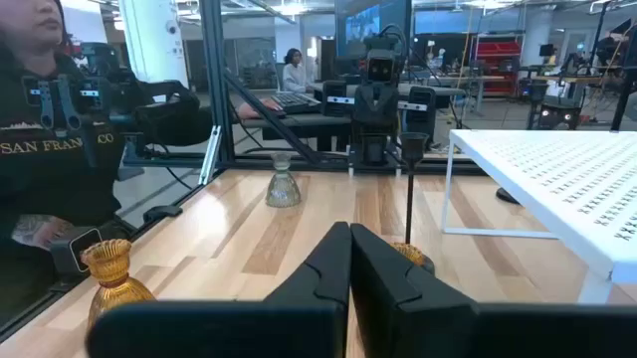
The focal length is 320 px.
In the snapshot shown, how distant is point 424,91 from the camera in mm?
559

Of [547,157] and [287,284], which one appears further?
[547,157]

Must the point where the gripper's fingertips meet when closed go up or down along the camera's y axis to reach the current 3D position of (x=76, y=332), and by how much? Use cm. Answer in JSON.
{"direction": "down", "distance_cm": 12.7}

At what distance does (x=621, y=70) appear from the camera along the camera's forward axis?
10.951 ft

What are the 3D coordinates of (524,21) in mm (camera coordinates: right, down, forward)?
(2223, -1736, 3514)

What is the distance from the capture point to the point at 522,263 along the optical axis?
0.410 metres

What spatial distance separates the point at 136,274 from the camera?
39.5cm

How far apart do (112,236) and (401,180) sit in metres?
0.533

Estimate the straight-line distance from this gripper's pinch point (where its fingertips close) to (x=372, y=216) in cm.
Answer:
44.0

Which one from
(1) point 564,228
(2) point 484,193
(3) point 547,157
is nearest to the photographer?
(1) point 564,228

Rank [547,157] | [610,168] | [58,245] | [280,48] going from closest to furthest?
[610,168] < [547,157] < [58,245] < [280,48]

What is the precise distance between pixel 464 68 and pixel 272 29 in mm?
2192

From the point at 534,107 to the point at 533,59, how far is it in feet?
1.956

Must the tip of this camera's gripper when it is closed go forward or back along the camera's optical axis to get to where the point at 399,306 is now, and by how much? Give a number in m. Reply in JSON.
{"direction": "back", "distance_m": 0.051}

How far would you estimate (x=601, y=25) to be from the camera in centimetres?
336.3

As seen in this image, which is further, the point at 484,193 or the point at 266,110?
the point at 266,110

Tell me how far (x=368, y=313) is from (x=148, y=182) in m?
0.745

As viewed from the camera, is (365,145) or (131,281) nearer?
(131,281)

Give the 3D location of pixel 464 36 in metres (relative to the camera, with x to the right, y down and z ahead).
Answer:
(1.622, -1.622, 3.631)

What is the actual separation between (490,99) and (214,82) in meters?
3.813

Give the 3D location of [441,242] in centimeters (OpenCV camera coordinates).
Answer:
(17.2, 8.7, 45.9)

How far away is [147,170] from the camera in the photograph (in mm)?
794

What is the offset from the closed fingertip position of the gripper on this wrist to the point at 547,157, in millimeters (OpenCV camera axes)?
(206, -40, 197)

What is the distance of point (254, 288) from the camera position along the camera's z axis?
36.9 centimetres

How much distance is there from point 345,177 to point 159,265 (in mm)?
418

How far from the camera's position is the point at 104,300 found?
0.295 metres

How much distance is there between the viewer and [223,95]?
0.732 meters
